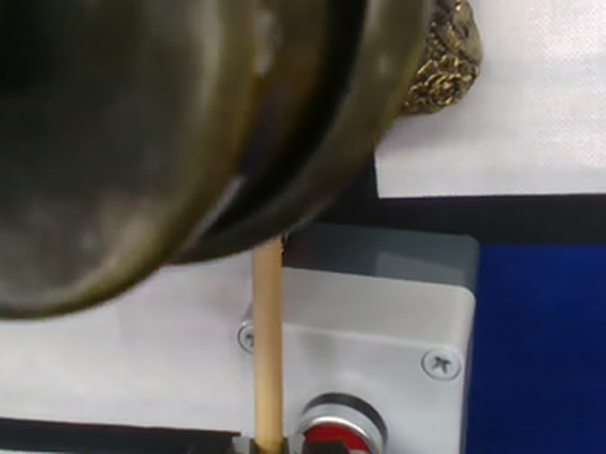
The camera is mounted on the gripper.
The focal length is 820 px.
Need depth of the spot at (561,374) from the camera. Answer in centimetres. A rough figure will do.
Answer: Somewhere near 34 centimetres.
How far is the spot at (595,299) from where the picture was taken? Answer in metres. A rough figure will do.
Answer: Roughly 0.32 metres.
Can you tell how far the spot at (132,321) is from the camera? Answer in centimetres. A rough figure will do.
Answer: I'd estimate 38 centimetres.
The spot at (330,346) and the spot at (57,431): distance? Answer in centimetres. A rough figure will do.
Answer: The distance is about 22 centimetres.
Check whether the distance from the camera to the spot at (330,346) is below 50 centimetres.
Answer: yes
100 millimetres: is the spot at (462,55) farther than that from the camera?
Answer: yes
